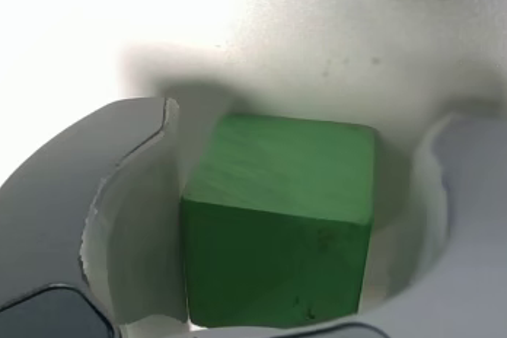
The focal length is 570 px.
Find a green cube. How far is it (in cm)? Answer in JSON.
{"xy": [278, 198], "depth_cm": 11.7}
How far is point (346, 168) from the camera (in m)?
0.127
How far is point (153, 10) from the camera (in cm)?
14.6
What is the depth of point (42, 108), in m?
0.173
